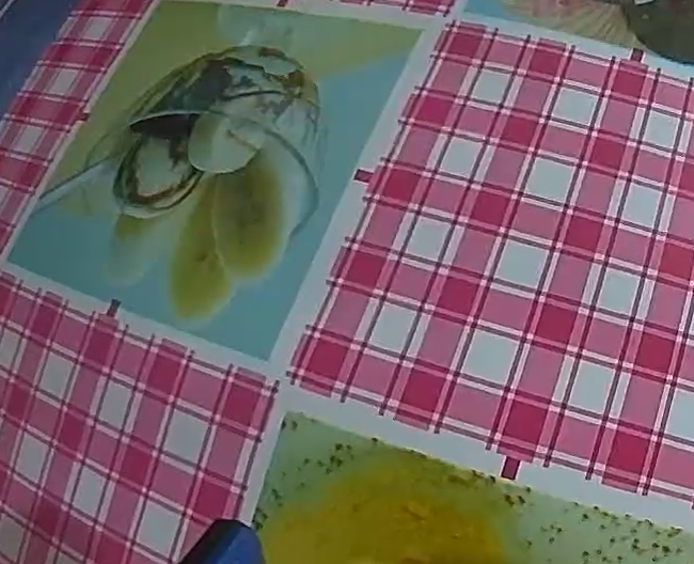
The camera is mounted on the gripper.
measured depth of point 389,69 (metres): 0.199
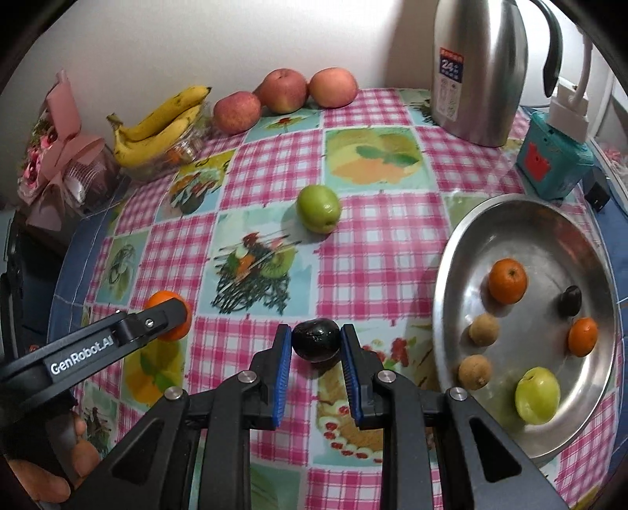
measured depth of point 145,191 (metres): 0.337
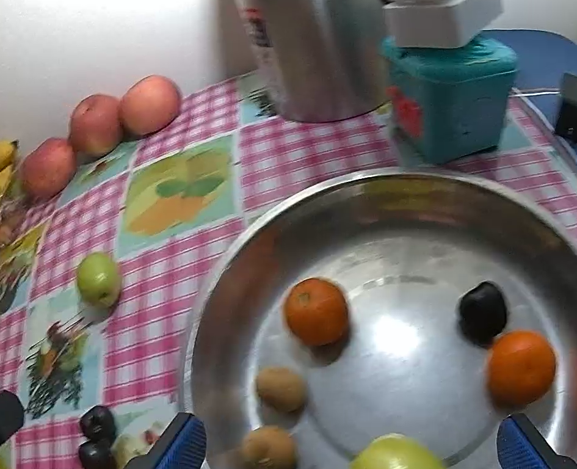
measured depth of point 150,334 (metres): 0.243
